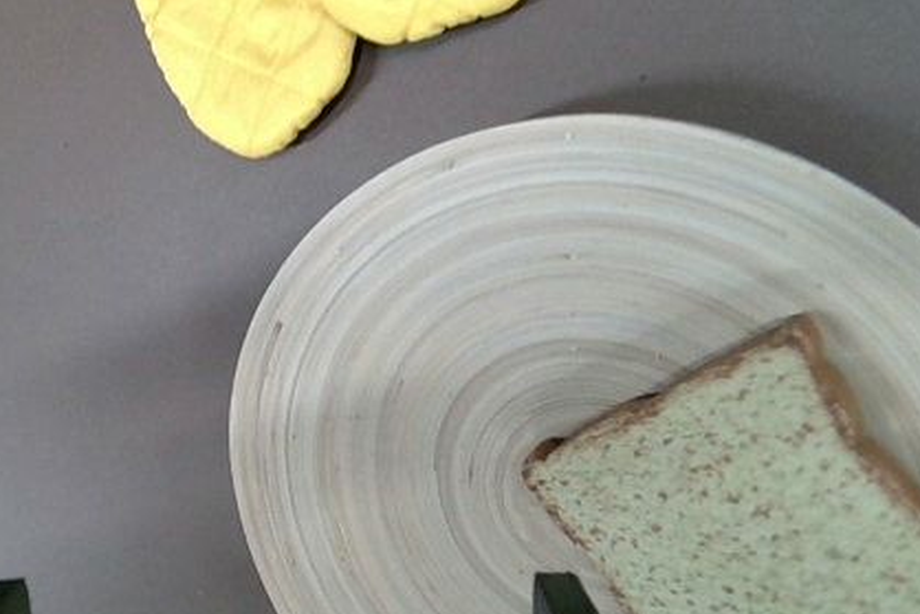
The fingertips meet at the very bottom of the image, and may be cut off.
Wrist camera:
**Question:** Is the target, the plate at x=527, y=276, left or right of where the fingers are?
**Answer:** Right

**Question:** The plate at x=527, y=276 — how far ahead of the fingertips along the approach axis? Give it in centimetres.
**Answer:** 15.8 centimetres

